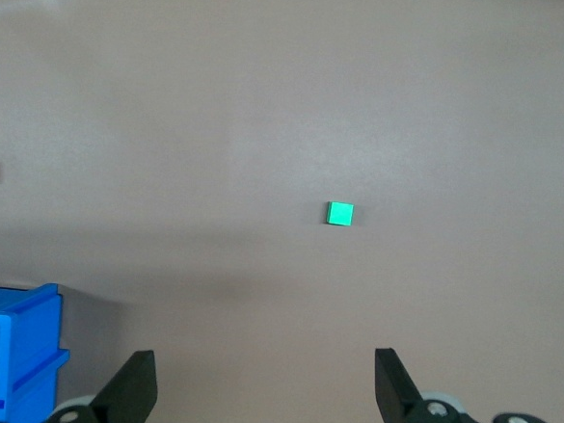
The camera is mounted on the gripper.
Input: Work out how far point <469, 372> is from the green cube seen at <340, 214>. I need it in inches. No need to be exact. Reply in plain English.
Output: Close to 15in.
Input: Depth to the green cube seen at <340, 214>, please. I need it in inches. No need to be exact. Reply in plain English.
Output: The green cube seen at <340, 214> sits about 24in away.
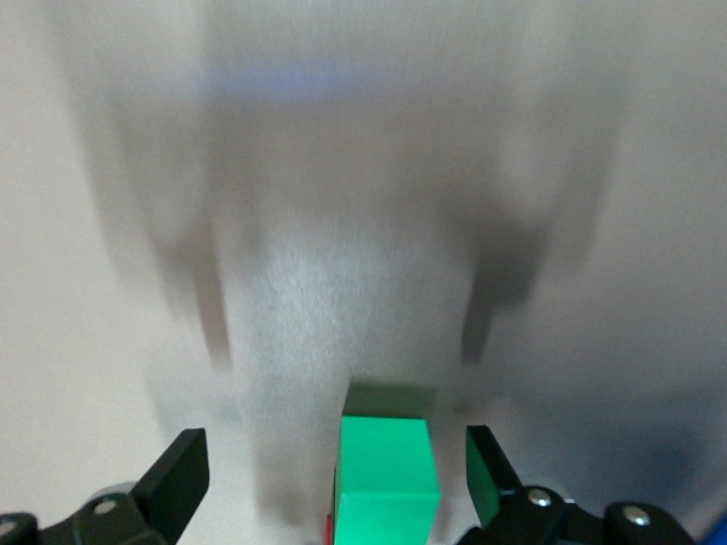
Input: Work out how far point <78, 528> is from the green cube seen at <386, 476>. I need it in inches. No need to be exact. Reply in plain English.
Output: Close to 4in.
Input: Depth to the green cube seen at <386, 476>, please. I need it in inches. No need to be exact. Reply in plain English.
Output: The green cube seen at <386, 476> sits about 6in away.
